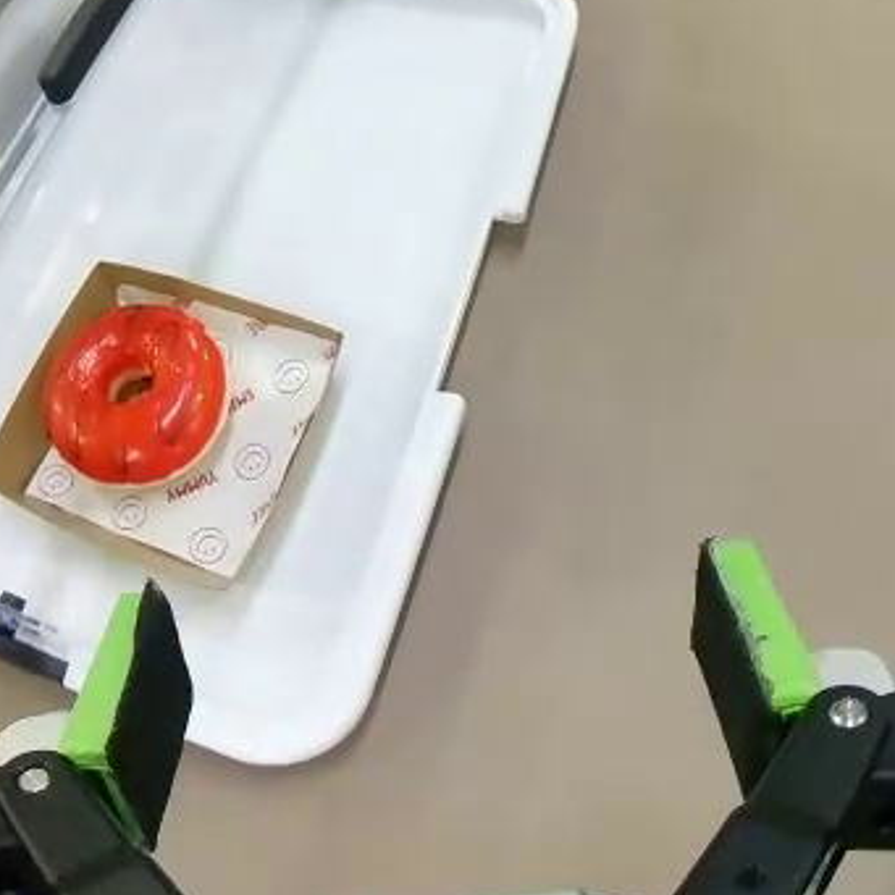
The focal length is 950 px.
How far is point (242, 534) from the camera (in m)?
0.403
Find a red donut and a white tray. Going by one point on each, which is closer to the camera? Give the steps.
Red donut: pixel (137, 387), depth ≈ 42.0 cm
White tray: pixel (342, 140), depth ≈ 52.4 cm
Depths: 42.0 < 52.4
Closer: red donut
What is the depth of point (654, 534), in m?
0.416
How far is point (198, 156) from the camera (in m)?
0.525
